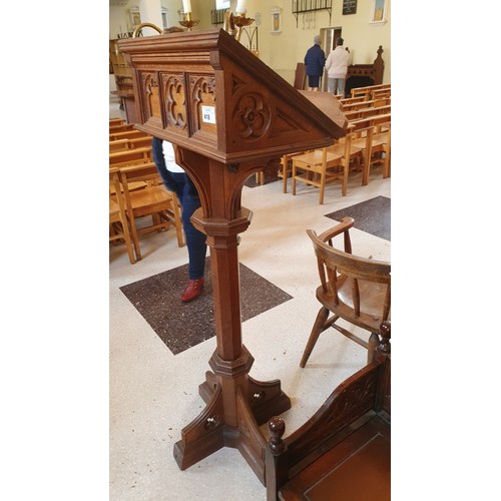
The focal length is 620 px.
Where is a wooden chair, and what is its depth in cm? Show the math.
Location: (349, 289)
Endpoints: (343, 217), (368, 362)
Apparent size = sqrt((368 - 343)^2 + (362 - 217)^2) = 147 px
Actual size: about 68.0 cm
Distance = focal length * actual size / apparent size = 620 * 68.0 / 147 = 286.8 cm
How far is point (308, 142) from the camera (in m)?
1.99
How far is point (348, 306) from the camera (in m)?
2.90
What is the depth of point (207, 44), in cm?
176.3
